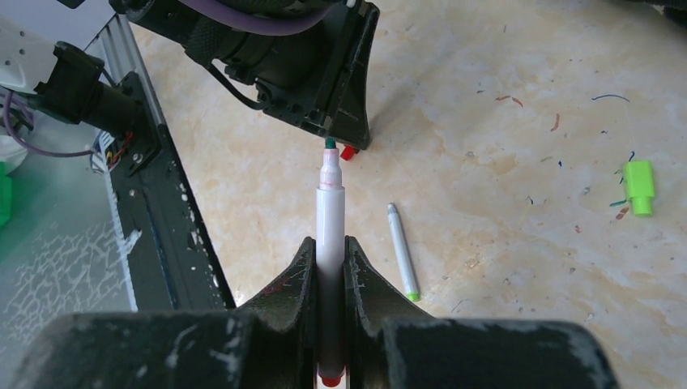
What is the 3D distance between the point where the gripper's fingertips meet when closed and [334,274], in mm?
34

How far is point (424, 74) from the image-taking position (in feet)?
1.077

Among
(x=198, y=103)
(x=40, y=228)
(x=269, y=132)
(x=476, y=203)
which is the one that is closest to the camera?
(x=476, y=203)

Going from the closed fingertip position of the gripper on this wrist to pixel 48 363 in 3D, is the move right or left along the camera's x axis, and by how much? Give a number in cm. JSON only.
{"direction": "left", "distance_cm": 2.4}

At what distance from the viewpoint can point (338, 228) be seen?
4.34 inches

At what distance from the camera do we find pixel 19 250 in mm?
585

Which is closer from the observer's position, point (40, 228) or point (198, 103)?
point (198, 103)

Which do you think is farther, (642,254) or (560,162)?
(560,162)

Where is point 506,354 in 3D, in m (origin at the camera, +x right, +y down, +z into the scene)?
(0.015, 0.015, 0.033)

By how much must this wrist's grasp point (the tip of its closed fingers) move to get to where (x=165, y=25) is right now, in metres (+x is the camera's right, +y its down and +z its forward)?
(-0.087, -0.108, 0.028)

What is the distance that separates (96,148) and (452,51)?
1.853 feet

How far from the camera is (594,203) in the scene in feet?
0.779

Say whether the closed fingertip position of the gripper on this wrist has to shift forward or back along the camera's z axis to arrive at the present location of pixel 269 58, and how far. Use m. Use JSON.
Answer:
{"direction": "forward", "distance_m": 0.065}

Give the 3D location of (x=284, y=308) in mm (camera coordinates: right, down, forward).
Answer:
(-13, 25, 78)

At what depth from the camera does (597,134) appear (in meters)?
0.248

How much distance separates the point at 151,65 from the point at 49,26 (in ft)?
0.881

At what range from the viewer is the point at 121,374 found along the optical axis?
3.1 cm

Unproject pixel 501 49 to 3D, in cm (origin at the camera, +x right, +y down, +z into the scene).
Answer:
(13.6, -12.8, 30.0)

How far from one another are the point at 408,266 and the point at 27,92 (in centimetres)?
48.0

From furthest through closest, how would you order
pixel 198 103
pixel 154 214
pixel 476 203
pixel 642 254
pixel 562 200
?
pixel 198 103
pixel 154 214
pixel 476 203
pixel 562 200
pixel 642 254

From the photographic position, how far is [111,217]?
48.9 centimetres

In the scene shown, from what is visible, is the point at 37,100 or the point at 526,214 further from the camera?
the point at 37,100

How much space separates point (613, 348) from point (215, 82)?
0.500 metres

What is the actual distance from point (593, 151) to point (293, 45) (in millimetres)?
219

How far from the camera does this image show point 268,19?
0.165m

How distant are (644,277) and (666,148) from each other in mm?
86

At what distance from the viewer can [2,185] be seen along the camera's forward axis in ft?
2.106
